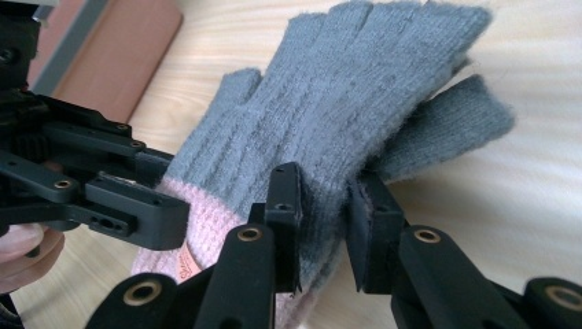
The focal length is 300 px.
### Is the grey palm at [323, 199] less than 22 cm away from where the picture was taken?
Yes.

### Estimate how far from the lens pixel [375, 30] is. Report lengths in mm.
106

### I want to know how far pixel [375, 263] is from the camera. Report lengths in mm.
73

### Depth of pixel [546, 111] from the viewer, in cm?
13.0

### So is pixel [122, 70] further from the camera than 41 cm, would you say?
No.

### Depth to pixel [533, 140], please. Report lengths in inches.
5.1

